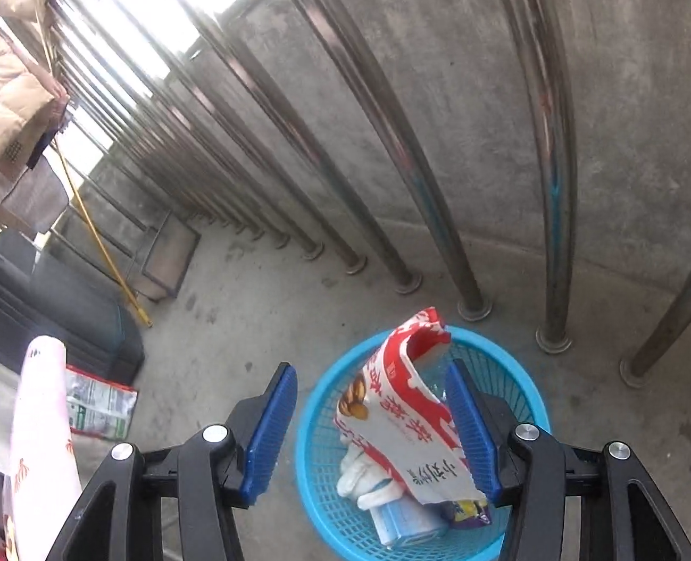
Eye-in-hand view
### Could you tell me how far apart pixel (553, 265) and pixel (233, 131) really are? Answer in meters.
0.461 meters.

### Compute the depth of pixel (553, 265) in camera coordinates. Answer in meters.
0.289 meters.

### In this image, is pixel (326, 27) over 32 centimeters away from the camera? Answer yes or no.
No.

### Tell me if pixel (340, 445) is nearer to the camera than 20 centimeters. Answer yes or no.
No.

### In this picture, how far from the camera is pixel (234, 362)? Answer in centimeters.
74.9 centimeters.

